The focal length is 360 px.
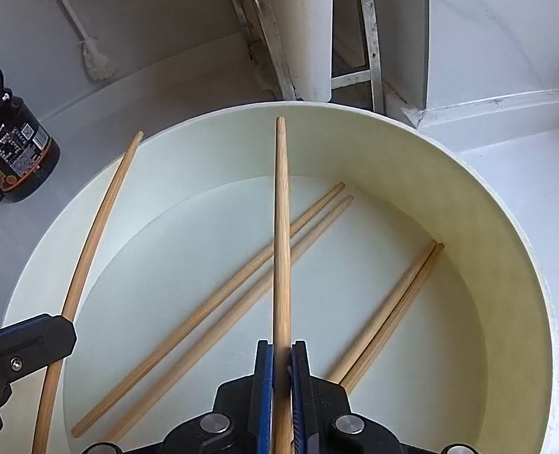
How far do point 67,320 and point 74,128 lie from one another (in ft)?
1.322

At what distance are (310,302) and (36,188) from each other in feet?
1.300

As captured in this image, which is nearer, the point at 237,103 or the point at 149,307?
the point at 149,307

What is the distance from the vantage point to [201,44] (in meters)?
0.410

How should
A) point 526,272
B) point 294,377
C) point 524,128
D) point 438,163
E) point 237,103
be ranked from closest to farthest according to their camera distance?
point 294,377, point 526,272, point 438,163, point 524,128, point 237,103

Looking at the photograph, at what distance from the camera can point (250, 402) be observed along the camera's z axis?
8.3 centimetres

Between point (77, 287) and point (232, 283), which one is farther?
point (232, 283)

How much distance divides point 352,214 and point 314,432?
16.3 cm

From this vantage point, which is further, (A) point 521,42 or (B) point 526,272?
(A) point 521,42

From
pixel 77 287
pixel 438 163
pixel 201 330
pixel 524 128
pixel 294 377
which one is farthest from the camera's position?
pixel 524 128

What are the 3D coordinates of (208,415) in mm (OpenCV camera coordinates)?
(-17, 44, 74)

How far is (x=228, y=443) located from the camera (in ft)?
0.226

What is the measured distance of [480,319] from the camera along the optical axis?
0.164 m

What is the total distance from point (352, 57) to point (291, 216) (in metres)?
0.142

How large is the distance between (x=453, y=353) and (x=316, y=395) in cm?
10.8

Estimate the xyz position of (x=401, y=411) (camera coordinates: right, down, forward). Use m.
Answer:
(0.059, 0.087, 0.148)

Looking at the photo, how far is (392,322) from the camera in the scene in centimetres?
17.1

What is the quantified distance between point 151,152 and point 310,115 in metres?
0.107

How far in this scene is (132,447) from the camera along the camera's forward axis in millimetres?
162

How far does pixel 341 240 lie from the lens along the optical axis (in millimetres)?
212

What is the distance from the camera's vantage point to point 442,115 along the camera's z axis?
0.241 metres

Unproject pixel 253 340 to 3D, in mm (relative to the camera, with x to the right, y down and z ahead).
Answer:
(-14, 61, 187)

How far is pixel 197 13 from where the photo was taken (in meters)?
0.376
